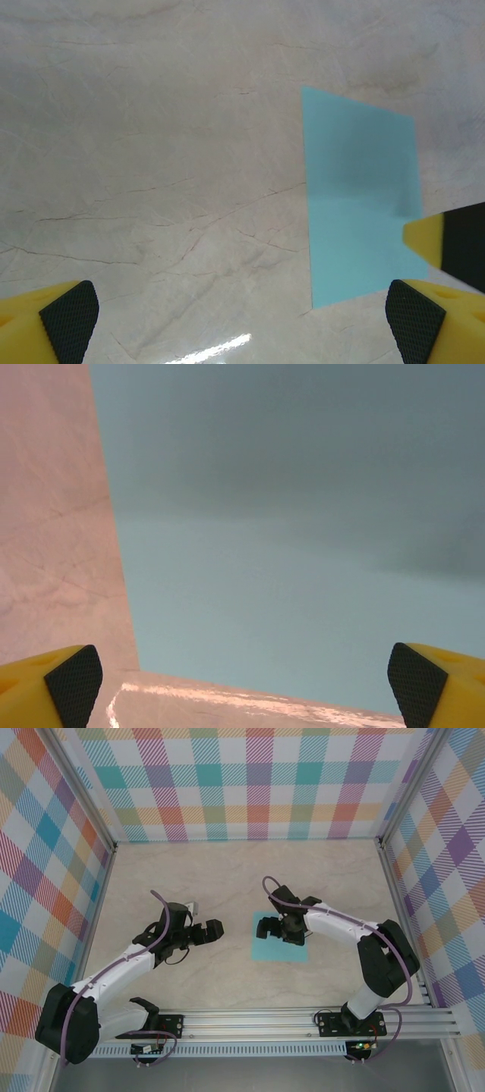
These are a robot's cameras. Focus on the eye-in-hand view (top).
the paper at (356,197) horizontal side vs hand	right
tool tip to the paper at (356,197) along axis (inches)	7.3
